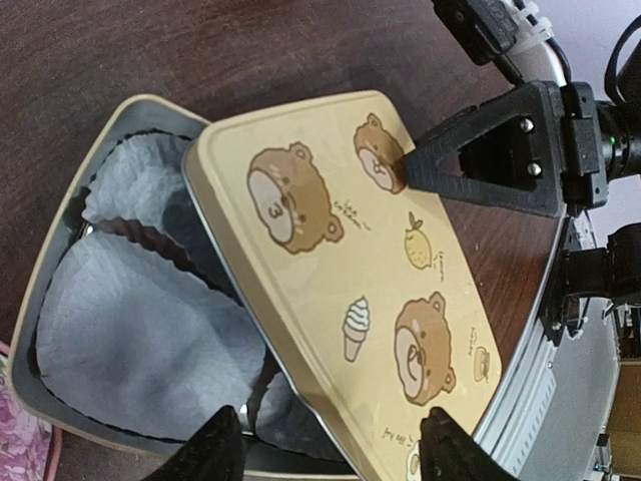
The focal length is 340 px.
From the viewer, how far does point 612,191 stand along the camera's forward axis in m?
0.448

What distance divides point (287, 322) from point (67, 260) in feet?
0.300

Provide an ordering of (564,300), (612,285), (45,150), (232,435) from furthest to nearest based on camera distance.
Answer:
(564,300)
(612,285)
(45,150)
(232,435)

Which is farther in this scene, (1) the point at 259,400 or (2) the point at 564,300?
(2) the point at 564,300

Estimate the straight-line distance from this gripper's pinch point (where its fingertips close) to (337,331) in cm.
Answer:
3.3

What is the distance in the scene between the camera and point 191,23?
160 millimetres

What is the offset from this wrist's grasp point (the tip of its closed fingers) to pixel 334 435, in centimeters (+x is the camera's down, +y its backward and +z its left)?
(1.6, -2.1, -0.1)

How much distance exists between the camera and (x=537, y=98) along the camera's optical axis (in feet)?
0.407

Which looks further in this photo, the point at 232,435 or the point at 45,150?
the point at 45,150

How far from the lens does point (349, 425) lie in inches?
4.33

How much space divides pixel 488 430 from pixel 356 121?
28.4cm

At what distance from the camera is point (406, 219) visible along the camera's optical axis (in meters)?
0.150

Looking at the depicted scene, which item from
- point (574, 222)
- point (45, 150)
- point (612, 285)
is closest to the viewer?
point (45, 150)

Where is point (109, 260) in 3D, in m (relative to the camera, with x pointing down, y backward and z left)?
(0.004, -0.120, 0.091)

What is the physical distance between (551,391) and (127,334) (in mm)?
445

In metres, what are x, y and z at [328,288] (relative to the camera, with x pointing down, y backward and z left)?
(0.013, -0.115, 0.000)

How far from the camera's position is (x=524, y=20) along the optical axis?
0.447 feet

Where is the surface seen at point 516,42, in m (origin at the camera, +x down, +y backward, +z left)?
(-0.117, -0.145, -0.105)

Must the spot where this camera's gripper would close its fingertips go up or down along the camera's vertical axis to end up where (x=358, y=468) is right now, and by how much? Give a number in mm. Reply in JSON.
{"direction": "down", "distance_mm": 35}

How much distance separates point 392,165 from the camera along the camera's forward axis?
5.96 inches

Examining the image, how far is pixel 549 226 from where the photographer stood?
38.0cm

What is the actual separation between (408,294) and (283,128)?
0.085 metres

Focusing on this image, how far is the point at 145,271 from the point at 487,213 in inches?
11.02

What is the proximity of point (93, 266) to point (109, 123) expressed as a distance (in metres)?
0.059

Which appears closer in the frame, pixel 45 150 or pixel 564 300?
pixel 45 150

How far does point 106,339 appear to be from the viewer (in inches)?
4.58

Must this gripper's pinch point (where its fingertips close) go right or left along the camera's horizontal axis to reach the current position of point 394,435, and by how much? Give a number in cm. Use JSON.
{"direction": "right", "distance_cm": 2.6}
